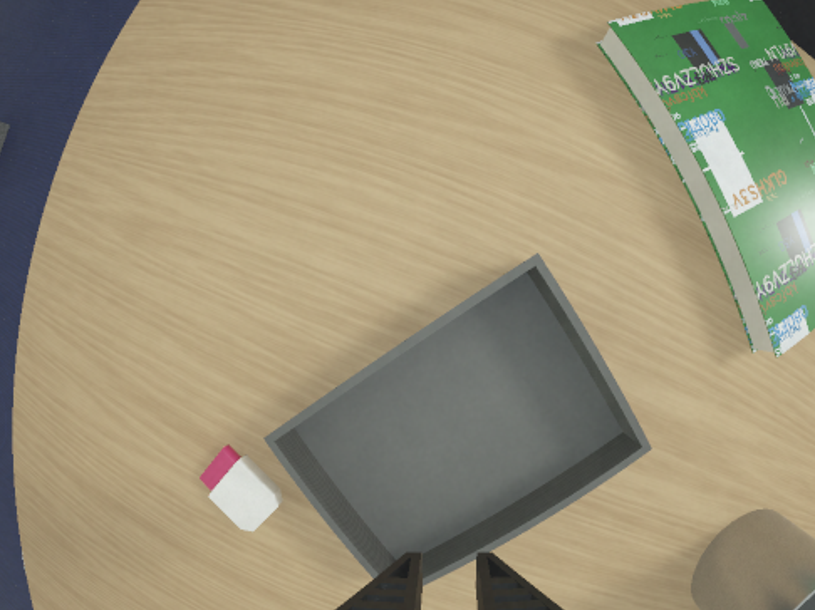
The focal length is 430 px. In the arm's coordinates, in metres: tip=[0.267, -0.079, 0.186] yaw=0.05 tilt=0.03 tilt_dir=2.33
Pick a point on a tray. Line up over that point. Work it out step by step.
Tray: pixel (465, 429)
Where the gripper would land: (452, 452)
Error right in the image: about 0.006 m
Error up in the image: about 0.012 m
Image right, in the arm's axes = (cos(yaw), sin(yaw)) = (cos(0.05), sin(0.05)) = (0.999, 0.050)
Image up, in the arm's axes = (-sin(yaw), cos(yaw)) = (-0.050, 0.999)
Move = error right * image right + error up * image up = 0.006 * (0.999, 0.050) + 0.012 * (-0.050, 0.999) = (0.005, 0.012) m
Target = tip + move = (0.267, -0.079) + (0.005, 0.012) = (0.272, -0.067) m
Distance to move = sqrt(0.005^2 + 0.012^2) = 0.013 m
Already lined up (within 0.02 m)? 0.013 < 0.02, so yes
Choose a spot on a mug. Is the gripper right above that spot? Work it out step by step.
Mug: pixel (762, 597)
Where the gripper would land: (452, 452)
Error right in the image: about 0.164 m
Error up in the image: about -0.072 m
Image right, in the arm's axes = (cos(yaw), sin(yaw)) = (cos(0.05), sin(0.05)) = (0.999, 0.050)
Image up, in the arm's axes = (-sin(yaw), cos(yaw)) = (-0.050, 0.999)
Move = error right * image right + error up * image up = 0.164 * (0.999, 0.050) + (-0.072) * (-0.050, 0.999) = (0.167, -0.064) m
Target = tip + move = (0.267, -0.079) + (0.167, -0.064) = (0.434, -0.143) m
Distance to move = sqrt(0.167^2 + (-0.064)^2) = 0.179 m
Lined up (within 0.02 m)? 0.179 >= 0.02, so no
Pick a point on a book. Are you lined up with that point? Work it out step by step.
Book: pixel (753, 160)
Where the gripper would land: (452, 452)
Error right in the image: about 0.161 m
Error up in the image: about 0.155 m
Image right, in the arm's axes = (cos(yaw), sin(yaw)) = (cos(0.05), sin(0.05)) = (0.999, 0.050)
Image up, in the arm's axes = (-sin(yaw), cos(yaw)) = (-0.050, 0.999)
Move = error right * image right + error up * image up = 0.161 * (0.999, 0.050) + 0.155 * (-0.050, 0.999) = (0.153, 0.163) m
Target = tip + move = (0.267, -0.079) + (0.153, 0.163) = (0.420, 0.084) m
Distance to move = sqrt(0.153^2 + 0.163^2) = 0.224 m
Lined up (within 0.02 m)? 0.224 >= 0.02, so no
